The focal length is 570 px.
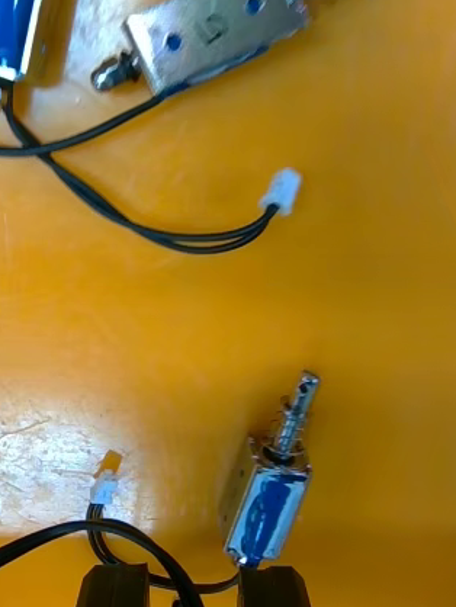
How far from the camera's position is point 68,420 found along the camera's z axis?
0.468 feet

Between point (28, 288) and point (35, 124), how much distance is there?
0.120 feet

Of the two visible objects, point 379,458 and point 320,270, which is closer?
point 320,270

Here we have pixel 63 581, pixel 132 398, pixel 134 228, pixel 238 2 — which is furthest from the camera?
pixel 63 581

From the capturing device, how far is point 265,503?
5.49 inches

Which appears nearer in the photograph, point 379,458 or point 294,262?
point 294,262

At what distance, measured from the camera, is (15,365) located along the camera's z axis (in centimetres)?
13.6

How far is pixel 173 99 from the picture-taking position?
11.6 centimetres

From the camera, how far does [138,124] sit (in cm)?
11.7

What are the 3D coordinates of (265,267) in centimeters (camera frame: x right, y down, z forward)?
(0.8, -0.8, 13.1)

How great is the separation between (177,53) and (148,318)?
0.059 m

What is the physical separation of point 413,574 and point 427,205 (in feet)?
0.363

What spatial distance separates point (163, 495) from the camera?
154 mm

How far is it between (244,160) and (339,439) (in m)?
0.076

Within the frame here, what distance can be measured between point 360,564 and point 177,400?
0.077m

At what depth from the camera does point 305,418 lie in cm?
13.7

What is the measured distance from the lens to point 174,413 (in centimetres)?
14.4

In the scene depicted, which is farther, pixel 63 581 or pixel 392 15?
pixel 63 581

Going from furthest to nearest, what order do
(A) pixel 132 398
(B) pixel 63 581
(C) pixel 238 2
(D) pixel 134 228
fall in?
(B) pixel 63 581
(A) pixel 132 398
(D) pixel 134 228
(C) pixel 238 2

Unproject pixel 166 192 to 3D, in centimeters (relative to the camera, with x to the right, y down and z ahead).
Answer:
(-1.3, -2.4, 12.3)

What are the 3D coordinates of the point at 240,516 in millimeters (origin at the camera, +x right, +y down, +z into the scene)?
(3, 53, 142)

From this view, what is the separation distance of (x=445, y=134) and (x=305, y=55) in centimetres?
3.4

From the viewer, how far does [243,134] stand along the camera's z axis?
120mm
